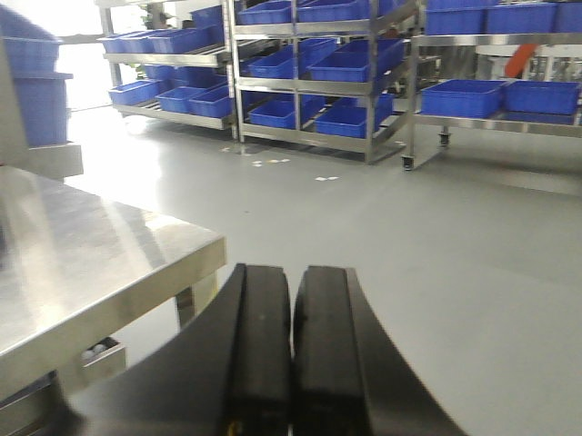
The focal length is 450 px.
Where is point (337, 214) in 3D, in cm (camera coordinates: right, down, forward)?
(28.4, 9.5, 239.7)

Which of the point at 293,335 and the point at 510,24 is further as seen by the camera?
the point at 510,24

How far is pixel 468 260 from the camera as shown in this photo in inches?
74.58

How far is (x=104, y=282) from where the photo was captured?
1.407ft

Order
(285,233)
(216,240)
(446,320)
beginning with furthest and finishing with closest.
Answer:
(285,233) > (446,320) > (216,240)

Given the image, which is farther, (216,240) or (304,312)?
(216,240)

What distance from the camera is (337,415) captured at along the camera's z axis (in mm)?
74

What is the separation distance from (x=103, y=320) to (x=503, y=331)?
4.643ft

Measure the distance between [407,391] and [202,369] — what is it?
34 mm

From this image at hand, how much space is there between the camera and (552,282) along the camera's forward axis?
5.634ft

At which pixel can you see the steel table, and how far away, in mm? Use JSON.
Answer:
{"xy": [83, 263], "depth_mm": 465}

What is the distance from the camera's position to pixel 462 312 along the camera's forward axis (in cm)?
157.0

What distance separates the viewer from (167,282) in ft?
1.481

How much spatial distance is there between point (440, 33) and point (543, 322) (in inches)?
71.74

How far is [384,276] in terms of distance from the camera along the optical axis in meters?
1.808

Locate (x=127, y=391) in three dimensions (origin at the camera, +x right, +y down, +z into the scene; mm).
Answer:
(-24, 30, 69)

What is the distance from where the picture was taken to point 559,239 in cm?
201.6

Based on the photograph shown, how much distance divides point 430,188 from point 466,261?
84.3 centimetres
